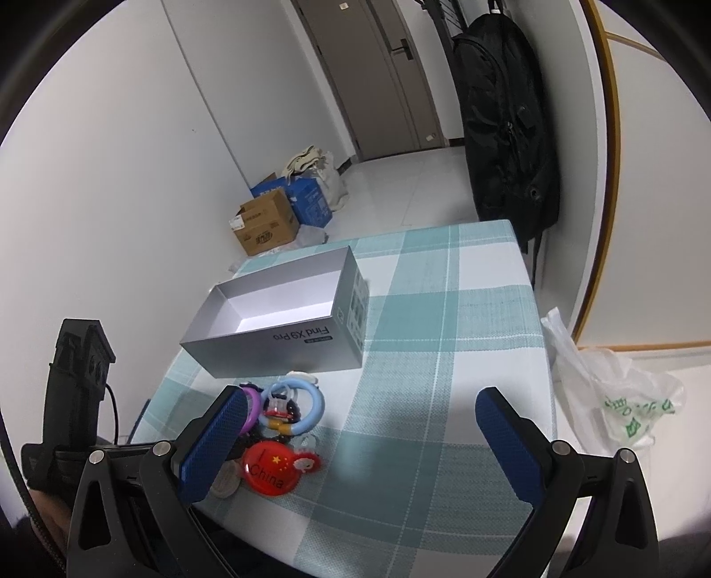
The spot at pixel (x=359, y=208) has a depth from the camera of 153.9 cm.
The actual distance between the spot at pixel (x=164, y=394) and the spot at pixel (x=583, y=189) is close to 63.5 cm.
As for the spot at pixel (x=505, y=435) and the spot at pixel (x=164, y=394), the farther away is the spot at pixel (x=164, y=394).
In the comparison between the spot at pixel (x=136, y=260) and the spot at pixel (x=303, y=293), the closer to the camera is the spot at pixel (x=303, y=293).
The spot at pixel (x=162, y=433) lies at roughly 23.2 cm from the camera.
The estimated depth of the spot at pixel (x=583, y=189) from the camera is 26.3 cm.
